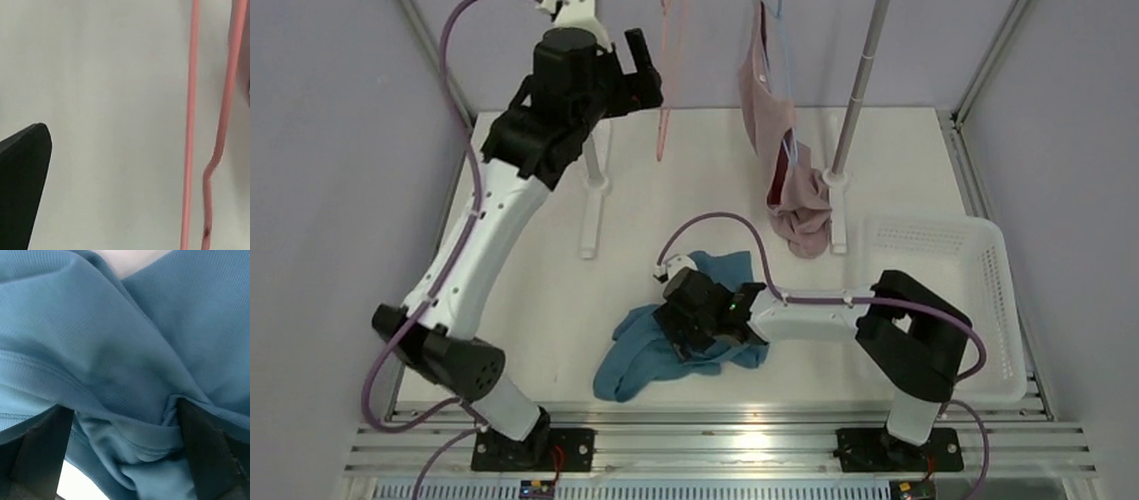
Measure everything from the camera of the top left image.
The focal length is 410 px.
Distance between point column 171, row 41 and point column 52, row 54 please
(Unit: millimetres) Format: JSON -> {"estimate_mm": 171}
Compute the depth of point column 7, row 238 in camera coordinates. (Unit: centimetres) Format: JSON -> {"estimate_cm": 12.1}
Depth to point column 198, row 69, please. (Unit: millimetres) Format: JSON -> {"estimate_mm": 596}
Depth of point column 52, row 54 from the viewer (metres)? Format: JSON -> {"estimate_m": 0.569}
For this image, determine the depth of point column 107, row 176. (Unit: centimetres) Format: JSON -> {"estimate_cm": 53.5}
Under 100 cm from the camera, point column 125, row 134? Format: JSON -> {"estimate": true}
